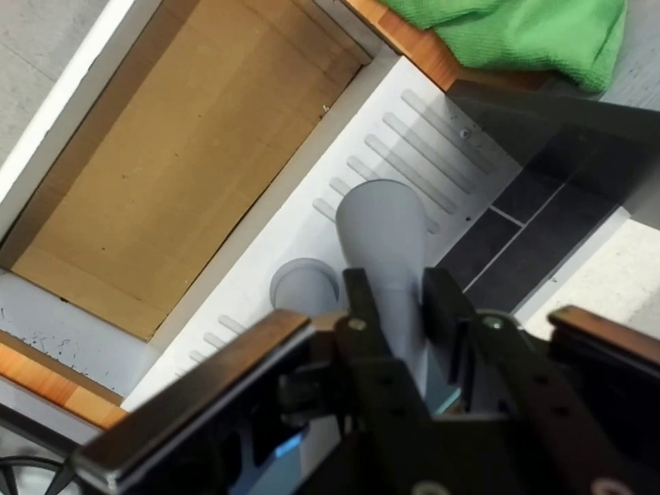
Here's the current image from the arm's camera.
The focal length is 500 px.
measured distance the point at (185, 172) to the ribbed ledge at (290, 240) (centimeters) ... 12.5
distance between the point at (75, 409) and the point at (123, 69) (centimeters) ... 25.7
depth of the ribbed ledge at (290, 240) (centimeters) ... 35.2
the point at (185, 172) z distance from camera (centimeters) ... 41.5
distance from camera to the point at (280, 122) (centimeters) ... 41.9
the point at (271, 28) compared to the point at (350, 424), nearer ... point at (350, 424)
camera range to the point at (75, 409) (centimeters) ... 36.9
